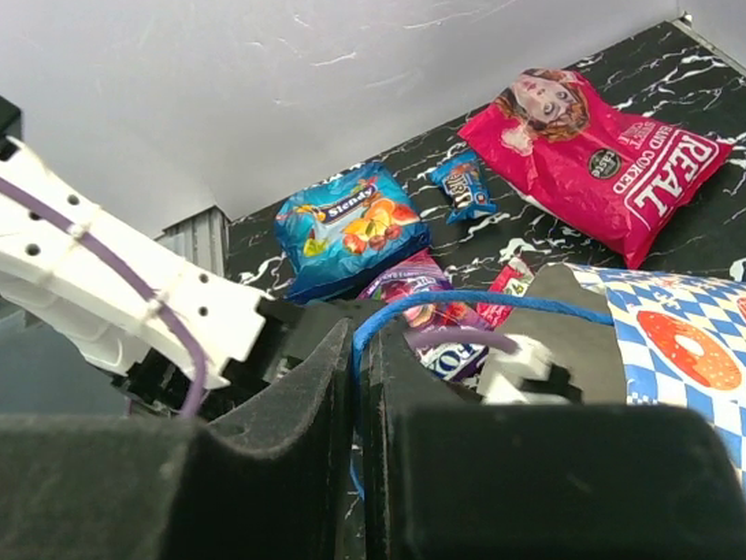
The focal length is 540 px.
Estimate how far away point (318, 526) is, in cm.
8.1
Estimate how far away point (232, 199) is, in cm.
82.7
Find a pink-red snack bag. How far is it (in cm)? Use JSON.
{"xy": [612, 171], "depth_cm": 54.3}
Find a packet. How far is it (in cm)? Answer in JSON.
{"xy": [346, 227], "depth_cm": 64.4}
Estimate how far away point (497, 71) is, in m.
0.772
